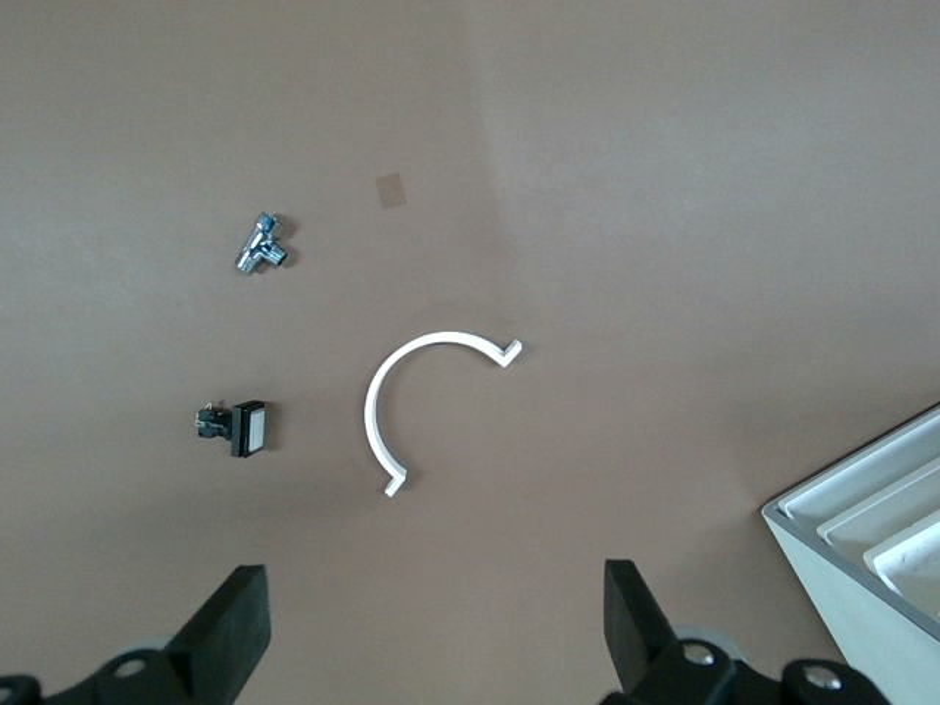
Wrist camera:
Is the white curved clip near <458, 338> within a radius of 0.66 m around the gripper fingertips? yes
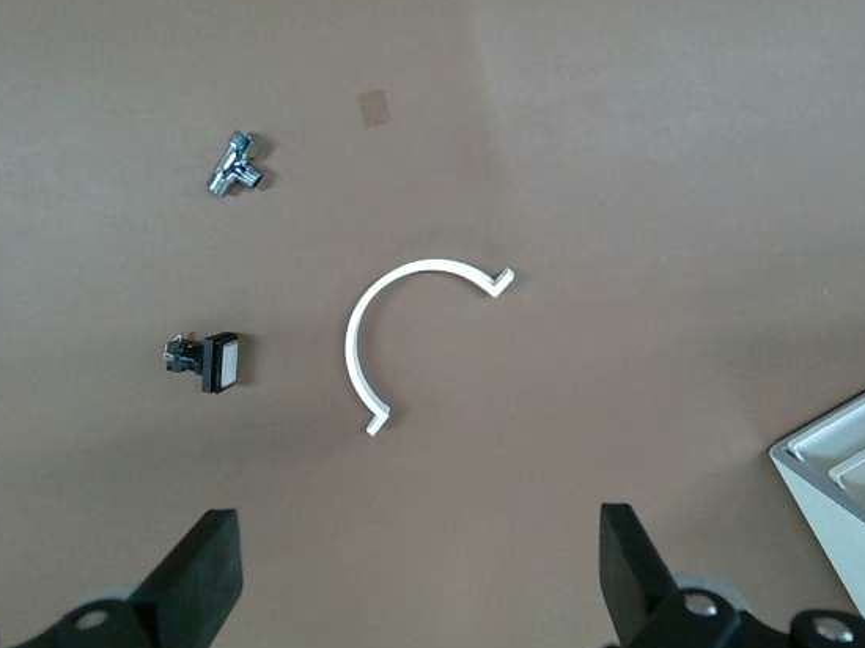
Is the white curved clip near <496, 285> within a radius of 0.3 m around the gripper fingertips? no
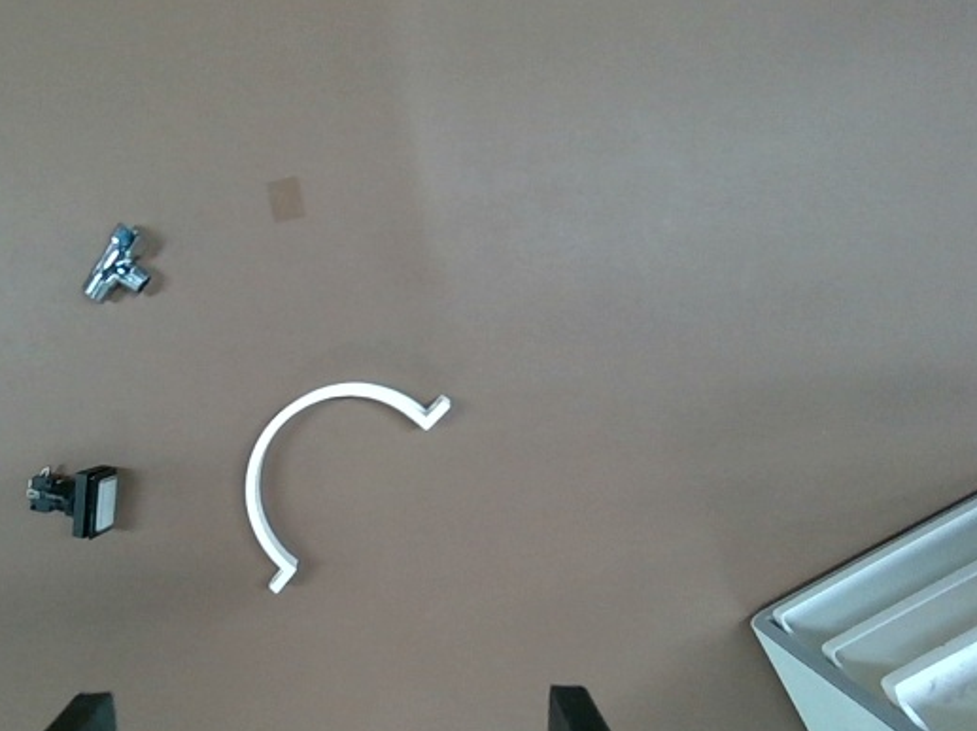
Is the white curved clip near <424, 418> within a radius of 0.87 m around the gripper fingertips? yes
